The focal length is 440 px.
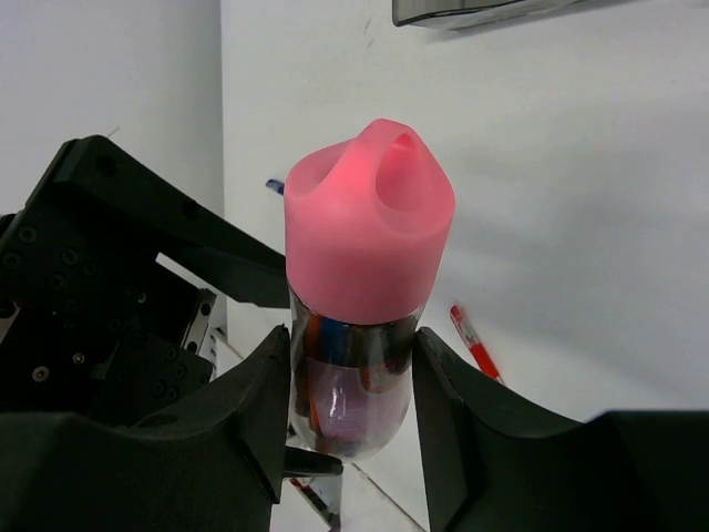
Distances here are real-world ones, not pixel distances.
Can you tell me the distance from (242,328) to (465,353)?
0.474 m

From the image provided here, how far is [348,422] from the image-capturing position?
137mm

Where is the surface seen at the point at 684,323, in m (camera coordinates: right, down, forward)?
(0.182, 0.029, 0.244)

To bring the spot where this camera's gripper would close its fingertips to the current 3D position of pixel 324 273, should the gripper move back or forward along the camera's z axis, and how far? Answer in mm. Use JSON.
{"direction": "back", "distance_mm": 46}

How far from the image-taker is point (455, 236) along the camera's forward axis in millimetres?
362

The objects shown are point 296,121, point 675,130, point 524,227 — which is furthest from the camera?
point 296,121

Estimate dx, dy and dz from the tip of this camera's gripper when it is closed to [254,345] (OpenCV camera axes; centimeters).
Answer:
(-17.3, 9.8, 55.9)

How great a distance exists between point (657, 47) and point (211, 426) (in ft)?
0.984

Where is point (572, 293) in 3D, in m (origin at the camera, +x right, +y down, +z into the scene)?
(0.141, 0.015, 0.292)

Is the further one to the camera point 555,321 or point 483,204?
point 483,204

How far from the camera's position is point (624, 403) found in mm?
275

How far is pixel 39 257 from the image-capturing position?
144 mm

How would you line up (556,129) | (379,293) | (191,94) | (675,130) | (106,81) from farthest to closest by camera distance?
1. (191,94)
2. (106,81)
3. (556,129)
4. (675,130)
5. (379,293)

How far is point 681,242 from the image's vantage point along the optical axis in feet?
0.788

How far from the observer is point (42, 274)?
0.144 meters

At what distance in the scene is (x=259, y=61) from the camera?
0.577 metres

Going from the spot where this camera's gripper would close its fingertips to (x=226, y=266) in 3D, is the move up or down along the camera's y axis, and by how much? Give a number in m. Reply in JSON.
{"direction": "up", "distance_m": 0.024}

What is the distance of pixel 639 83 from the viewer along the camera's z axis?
0.246 meters

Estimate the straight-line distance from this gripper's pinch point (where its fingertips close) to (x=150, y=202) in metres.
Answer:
0.089

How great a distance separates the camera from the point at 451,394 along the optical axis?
8.5 cm

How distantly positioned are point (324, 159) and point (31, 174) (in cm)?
70.4

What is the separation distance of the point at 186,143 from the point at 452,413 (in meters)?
0.780

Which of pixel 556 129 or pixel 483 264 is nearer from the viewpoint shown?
pixel 556 129

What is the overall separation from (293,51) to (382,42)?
0.161 m

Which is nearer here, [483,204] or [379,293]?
[379,293]

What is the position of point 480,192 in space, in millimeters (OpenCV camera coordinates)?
(91, -61, 338)
